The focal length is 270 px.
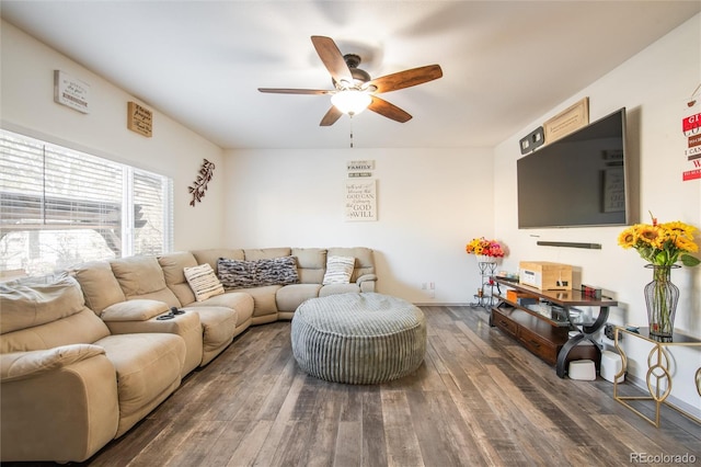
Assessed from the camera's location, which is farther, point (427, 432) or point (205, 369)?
point (205, 369)

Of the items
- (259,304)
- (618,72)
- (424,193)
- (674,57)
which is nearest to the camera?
(674,57)

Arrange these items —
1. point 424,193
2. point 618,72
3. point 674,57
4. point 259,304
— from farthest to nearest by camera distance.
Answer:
1. point 424,193
2. point 259,304
3. point 618,72
4. point 674,57

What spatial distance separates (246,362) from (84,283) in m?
1.38

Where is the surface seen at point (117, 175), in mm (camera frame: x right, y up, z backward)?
(-2270, 561, -2648)

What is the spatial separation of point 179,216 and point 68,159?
1.33 meters

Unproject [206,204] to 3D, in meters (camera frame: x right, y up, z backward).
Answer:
(-2.12, 0.43, -4.00)

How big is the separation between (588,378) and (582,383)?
0.09 m

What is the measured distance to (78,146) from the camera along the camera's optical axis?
2186 millimetres

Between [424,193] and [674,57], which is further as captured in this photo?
[424,193]

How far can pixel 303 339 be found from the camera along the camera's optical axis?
86.5 inches

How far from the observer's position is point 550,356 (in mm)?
2334

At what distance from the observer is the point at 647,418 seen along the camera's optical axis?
1.69m

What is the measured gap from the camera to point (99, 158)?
239 cm

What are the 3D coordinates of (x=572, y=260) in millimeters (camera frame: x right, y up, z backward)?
(2181, -264, -2670)

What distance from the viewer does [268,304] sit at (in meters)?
3.42

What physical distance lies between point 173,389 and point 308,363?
946 millimetres

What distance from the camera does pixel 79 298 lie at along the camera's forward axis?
6.14ft

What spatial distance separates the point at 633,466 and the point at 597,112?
8.45ft

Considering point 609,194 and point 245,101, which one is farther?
point 245,101

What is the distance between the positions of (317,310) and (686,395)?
257 cm

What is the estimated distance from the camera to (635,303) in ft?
6.77

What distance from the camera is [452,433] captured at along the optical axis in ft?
5.16
